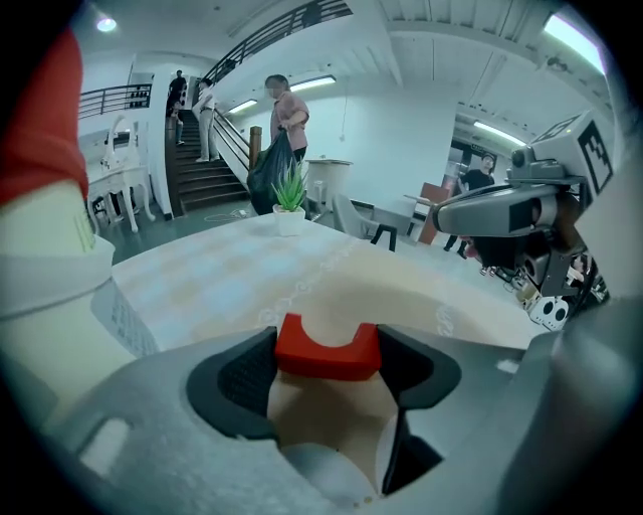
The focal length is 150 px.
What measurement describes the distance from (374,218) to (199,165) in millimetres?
3508

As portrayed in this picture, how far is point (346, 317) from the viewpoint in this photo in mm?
139

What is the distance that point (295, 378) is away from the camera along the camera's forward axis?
8.7cm

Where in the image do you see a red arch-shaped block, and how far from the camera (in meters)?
[328, 350], 0.077 meters

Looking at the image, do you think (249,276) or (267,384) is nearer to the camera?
(267,384)

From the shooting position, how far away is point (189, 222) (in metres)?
1.461

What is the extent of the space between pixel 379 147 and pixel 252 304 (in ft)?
10.139

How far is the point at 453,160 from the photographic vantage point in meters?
1.797

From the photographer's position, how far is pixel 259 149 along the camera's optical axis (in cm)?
218.8

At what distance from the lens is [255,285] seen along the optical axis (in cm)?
16.1

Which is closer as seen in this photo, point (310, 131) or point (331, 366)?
point (331, 366)

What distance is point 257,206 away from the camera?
0.963m

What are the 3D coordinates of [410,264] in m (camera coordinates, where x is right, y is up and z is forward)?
(0.148, -0.020, 0.241)

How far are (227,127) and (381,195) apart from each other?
3.669 metres

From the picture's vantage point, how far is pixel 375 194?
2.693m

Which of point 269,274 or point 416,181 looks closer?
point 269,274

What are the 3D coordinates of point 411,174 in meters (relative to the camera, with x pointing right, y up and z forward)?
(1.486, 1.343, 2.228)

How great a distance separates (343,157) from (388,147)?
2.923ft
